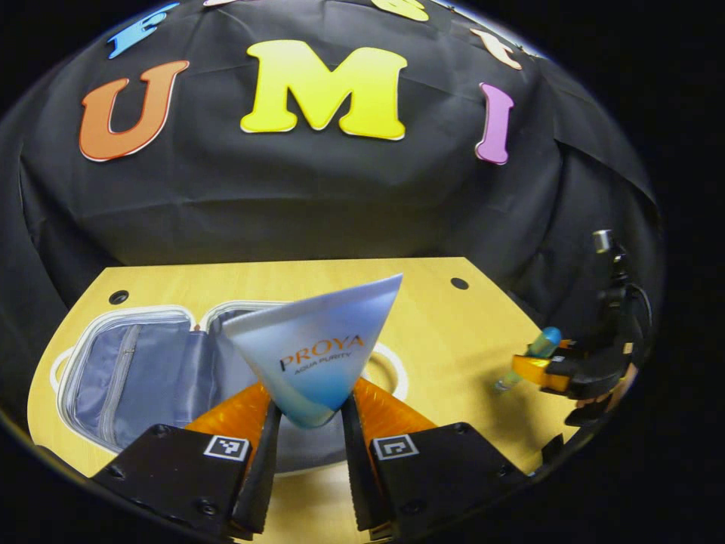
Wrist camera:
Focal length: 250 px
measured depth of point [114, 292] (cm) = 30.4
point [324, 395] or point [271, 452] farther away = point [324, 395]
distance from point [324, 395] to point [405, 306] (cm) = 39.3
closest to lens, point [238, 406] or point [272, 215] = point [238, 406]
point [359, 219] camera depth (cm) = 51.0
